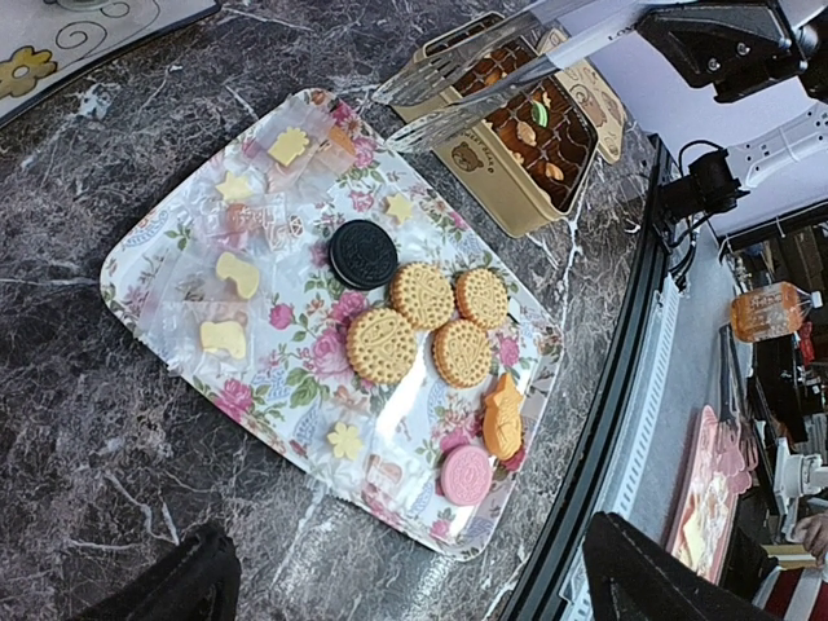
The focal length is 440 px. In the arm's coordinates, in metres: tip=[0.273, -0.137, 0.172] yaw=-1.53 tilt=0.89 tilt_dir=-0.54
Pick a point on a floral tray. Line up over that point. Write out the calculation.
Floral tray: at (298, 384)
Going straight down, the gripper lands at: (248, 485)
Gap right in the picture ≈ 0.026 m
Gap up in the picture ≈ 0.058 m
Picture right, in the arm's axes = (cos(yaw), sin(yaw)) = (cos(-1.53), sin(-1.53)) = (0.041, -0.999)
Picture up, in the arm's axes = (-sin(yaw), cos(yaw)) = (0.999, 0.041)
Move = gap right * picture right + gap up * picture up = 0.026 * (0.041, -0.999) + 0.058 * (0.999, 0.041) = (0.059, -0.024) m
Goal = tip + move = (0.273, -0.137) + (0.059, -0.024) = (0.332, -0.161) m
Distance to move = sqrt(0.059^2 + (-0.024)^2) = 0.064 m
Already lined up (within 0.02 m)? 0.064 >= 0.02, so no
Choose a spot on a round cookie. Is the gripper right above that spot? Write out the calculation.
Round cookie: at (421, 290)
Going straight down, the gripper lands at: (248, 485)
Gap right in the picture ≈ 0.105 m
Gap up in the picture ≈ 0.125 m
Picture right, in the arm's axes = (cos(yaw), sin(yaw)) = (cos(-1.53), sin(-1.53)) = (0.041, -0.999)
Picture up, in the arm's axes = (-sin(yaw), cos(yaw)) = (0.999, 0.041)
Move = gap right * picture right + gap up * picture up = 0.105 * (0.041, -0.999) + 0.125 * (0.999, 0.041) = (0.129, -0.100) m
Goal = tip + move = (0.273, -0.137) + (0.129, -0.100) = (0.402, -0.237) m
Distance to move = sqrt(0.129^2 + (-0.100)^2) = 0.163 m
Lined up (within 0.02 m)? 0.163 >= 0.02, so no
